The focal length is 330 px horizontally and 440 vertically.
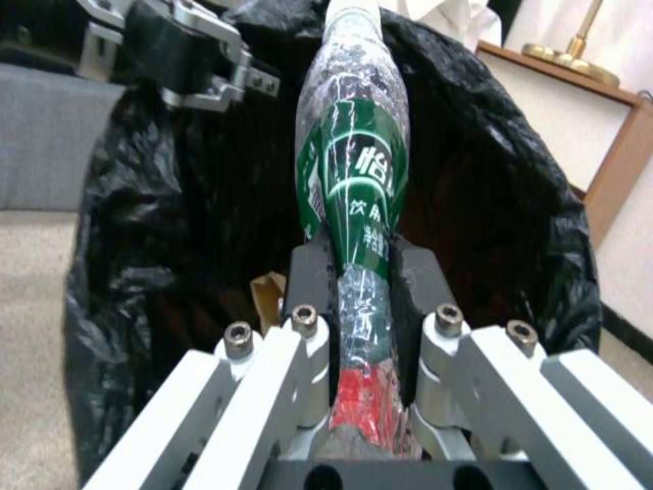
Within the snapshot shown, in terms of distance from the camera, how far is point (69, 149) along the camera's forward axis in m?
0.543

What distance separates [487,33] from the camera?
1.033 meters

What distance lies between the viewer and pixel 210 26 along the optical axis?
0.177 metres

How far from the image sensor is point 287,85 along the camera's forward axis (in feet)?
0.794

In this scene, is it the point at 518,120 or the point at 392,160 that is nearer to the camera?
the point at 392,160

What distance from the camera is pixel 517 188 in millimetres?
205

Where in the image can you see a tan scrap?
(264, 293)

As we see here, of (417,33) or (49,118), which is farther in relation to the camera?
(49,118)

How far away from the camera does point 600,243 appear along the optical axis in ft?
3.157

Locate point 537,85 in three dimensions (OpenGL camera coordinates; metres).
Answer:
(0.511, 0.293, -0.797)

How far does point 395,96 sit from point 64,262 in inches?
22.69

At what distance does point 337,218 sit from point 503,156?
144 mm

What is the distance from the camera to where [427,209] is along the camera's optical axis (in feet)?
0.868

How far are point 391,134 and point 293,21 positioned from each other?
0.448 ft

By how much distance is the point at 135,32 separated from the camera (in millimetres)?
166

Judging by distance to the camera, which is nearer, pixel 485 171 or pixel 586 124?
pixel 485 171

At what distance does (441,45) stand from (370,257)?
0.170 m

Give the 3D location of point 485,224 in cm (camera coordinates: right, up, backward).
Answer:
(11.1, 1.2, -23.2)
